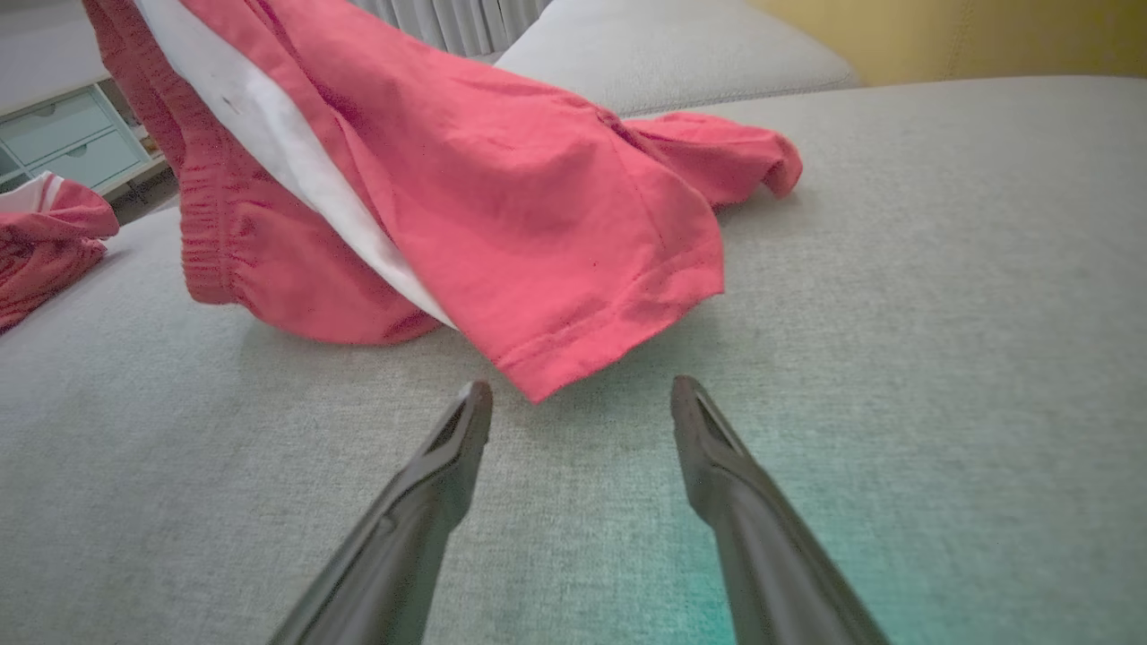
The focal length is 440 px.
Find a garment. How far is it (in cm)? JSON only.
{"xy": [539, 202], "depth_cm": 16.2}
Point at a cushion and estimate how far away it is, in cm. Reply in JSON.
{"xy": [914, 352], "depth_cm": 14.7}
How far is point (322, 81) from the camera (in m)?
0.167
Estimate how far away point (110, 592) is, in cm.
14.2
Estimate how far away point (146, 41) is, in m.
0.163
